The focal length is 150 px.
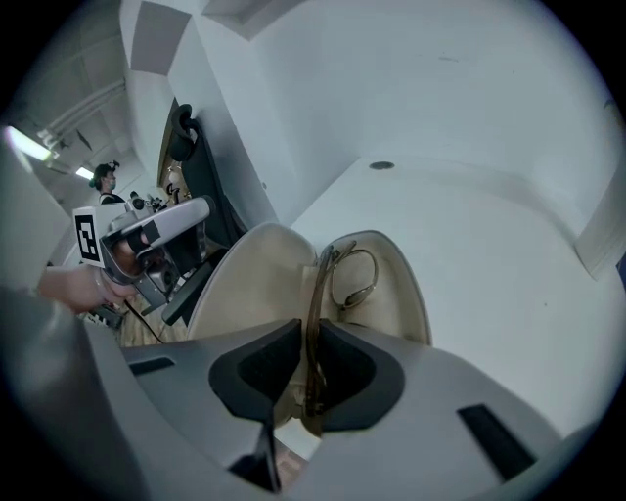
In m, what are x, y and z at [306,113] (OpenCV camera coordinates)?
(-0.023, -0.479, 0.417)

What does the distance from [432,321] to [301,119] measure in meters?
0.656

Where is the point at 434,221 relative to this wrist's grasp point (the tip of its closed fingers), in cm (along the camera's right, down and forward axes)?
(18.6, -9.1, 7.3)

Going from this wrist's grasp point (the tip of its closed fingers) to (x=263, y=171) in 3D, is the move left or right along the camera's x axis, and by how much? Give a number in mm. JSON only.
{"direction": "left", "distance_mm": 182}

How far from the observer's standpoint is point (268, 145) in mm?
491

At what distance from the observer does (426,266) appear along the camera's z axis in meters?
0.139

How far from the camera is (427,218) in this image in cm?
18.7

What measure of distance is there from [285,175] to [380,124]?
0.415m

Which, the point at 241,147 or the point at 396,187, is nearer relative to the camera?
the point at 396,187

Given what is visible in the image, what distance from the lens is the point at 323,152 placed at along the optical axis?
0.508 metres

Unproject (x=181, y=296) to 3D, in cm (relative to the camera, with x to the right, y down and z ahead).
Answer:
(-39.4, 14.5, 34.4)

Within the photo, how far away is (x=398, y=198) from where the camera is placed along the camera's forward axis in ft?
0.786

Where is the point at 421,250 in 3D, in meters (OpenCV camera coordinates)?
(0.130, 0.004, 0.155)

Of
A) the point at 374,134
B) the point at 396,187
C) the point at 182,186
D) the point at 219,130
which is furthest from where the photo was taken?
the point at 182,186

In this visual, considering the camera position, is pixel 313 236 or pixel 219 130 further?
pixel 219 130

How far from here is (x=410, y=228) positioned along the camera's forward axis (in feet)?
0.604

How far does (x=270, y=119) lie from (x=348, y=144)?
32.1 cm

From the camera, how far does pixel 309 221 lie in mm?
259

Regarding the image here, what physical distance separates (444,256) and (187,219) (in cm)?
28.3

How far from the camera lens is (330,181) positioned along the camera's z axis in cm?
59.2

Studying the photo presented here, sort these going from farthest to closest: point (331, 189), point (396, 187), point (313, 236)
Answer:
point (331, 189), point (396, 187), point (313, 236)

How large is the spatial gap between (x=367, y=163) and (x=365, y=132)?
117mm

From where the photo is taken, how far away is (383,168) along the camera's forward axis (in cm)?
34.0

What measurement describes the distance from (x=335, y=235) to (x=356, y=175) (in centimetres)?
22.4

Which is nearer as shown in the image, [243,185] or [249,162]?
[249,162]

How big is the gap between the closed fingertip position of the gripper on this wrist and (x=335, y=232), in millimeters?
143
